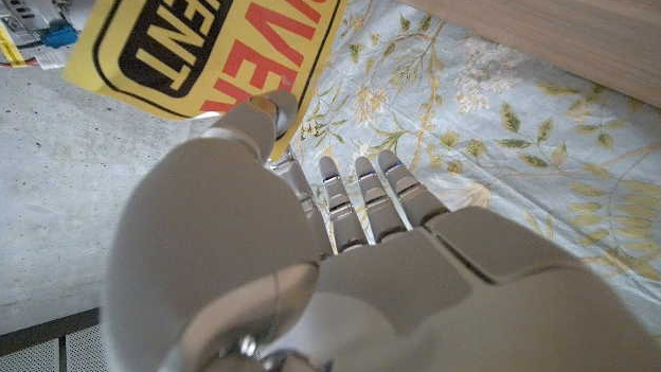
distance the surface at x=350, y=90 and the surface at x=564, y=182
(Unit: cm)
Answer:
about 45.7cm
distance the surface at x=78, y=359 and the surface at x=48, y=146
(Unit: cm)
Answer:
about 86.6cm
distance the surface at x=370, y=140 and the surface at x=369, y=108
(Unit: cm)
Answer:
about 7.1cm
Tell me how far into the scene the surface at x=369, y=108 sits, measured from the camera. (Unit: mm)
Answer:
about 582mm
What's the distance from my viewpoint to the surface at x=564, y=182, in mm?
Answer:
about 344mm
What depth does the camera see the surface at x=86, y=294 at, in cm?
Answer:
about 101.6cm
